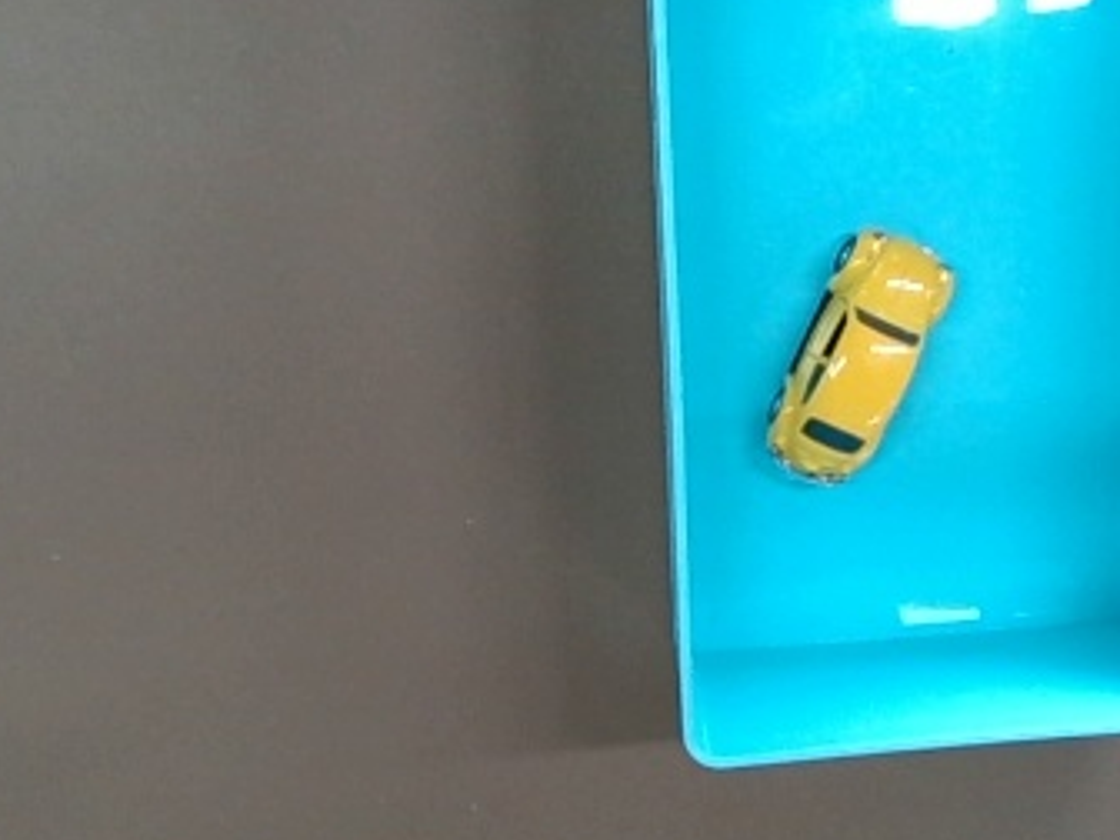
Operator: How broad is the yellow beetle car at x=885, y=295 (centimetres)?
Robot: 4.7 cm
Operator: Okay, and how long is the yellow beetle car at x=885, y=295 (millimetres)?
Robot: 108 mm
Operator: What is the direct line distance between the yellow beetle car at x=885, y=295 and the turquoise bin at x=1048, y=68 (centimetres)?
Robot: 12.2 cm
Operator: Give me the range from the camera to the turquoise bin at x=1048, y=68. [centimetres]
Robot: 54.0 cm
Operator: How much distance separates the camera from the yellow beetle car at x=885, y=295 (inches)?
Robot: 20.9 in
